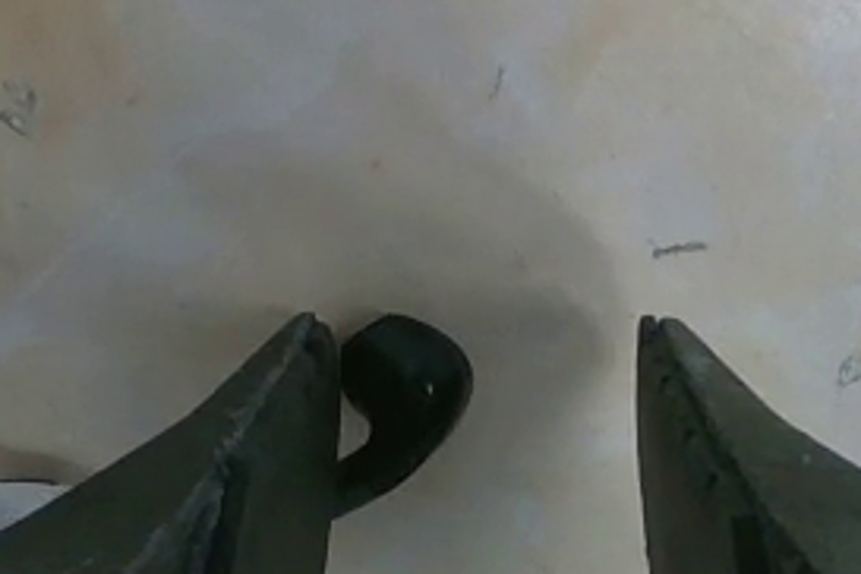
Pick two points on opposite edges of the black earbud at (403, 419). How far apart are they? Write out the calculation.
Physical span ≈ 2.1 cm
Edge pixels: (402, 482), (406, 318)
Span in the image = sqrt((406 - 402)^2 + (482 - 318)^2) = 164 px
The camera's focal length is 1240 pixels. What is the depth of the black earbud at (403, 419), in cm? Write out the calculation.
Distance from the camera = focal length * physical span / span in the image = 1240 * 2.1 / 164 = 15.9 cm
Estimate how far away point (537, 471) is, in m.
0.161
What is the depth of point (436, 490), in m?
0.159
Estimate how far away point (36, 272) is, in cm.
14.5
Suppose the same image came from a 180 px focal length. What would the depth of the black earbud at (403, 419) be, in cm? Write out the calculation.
Distance from the camera = focal length * physical span / span in the image = 180 * 2.1 / 164 = 2.3 cm
